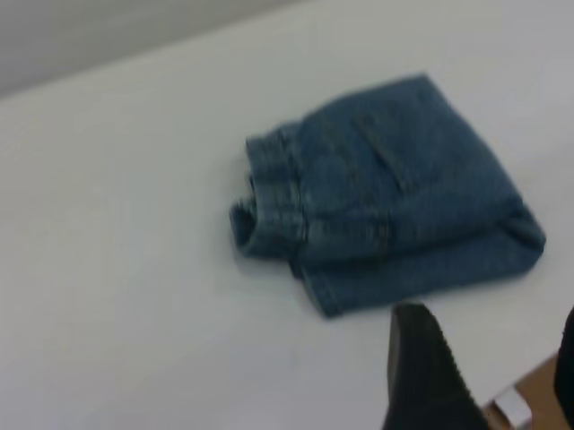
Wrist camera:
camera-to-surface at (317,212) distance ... 50 cm
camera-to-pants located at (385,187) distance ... 52 cm
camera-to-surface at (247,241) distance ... 51 cm
